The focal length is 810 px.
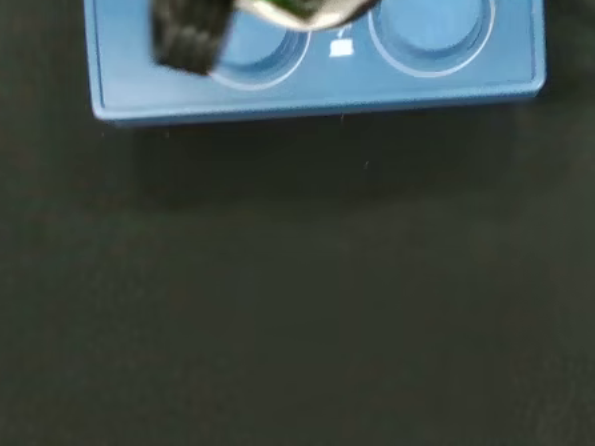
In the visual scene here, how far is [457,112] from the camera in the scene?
323 millimetres

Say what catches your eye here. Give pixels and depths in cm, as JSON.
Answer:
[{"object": "knobs", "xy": [434, 19], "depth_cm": 29.1}]

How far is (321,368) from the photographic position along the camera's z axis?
29.2cm

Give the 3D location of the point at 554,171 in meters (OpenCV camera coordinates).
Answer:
(0.099, -0.020, 0.310)

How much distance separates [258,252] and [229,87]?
6.3 cm

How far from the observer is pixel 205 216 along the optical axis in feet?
1.05

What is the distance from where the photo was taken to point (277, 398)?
29.0 centimetres

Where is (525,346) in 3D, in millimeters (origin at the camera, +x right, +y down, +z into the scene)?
(81, 44, 287)

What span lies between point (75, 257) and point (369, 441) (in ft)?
0.43

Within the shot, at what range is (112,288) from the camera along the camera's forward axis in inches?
12.33

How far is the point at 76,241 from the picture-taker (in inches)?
12.65

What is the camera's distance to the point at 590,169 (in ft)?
1.01

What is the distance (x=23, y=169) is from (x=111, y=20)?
0.228 feet

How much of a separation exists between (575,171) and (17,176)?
0.720 ft

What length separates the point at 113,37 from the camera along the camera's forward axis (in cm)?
32.0
